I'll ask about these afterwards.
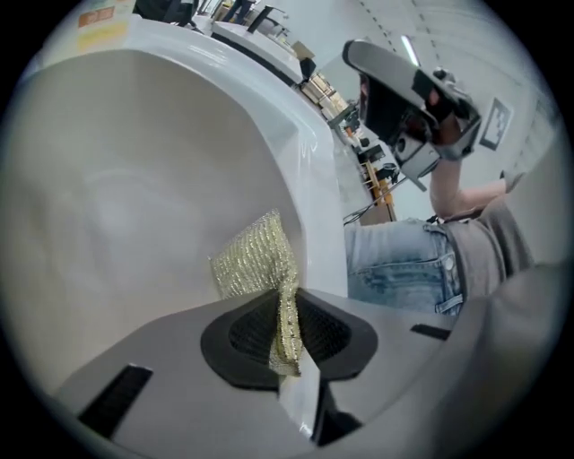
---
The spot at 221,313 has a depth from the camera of 65 mm.
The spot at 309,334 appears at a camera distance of 86 mm.
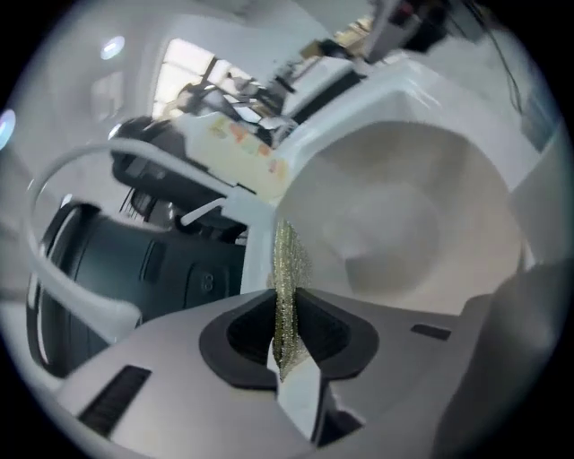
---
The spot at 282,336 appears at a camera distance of 92 mm.
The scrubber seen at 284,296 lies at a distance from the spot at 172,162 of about 238 mm.
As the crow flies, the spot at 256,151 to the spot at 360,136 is 193 mm.
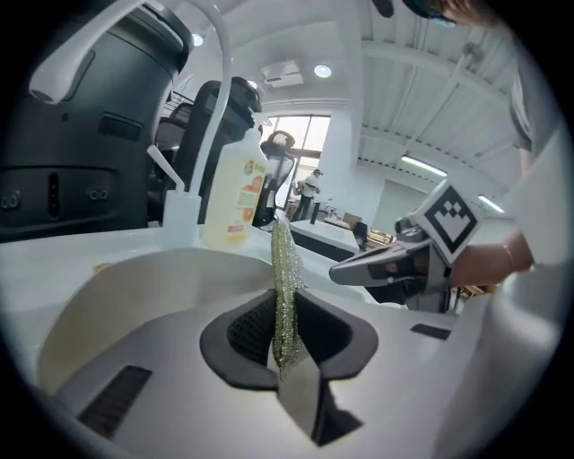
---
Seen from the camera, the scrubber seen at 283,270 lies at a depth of 105 mm.
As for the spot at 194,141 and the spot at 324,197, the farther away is the spot at 324,197.
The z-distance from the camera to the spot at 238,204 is 260 mm.
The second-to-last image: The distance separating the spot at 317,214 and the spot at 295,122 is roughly 656 mm.
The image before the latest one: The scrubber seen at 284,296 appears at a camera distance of 100 mm.
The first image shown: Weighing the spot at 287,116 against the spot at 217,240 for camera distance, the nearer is the spot at 217,240.
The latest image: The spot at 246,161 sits 237 mm from the camera.
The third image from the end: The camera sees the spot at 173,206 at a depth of 117 mm.
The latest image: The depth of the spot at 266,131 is 5579 mm.
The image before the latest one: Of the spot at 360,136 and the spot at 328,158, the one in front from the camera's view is the spot at 360,136.
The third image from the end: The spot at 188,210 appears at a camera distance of 126 mm.
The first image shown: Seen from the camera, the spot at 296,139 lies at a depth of 194 mm.
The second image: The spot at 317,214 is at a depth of 251 mm.
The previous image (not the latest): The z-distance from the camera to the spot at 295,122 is 630 mm.
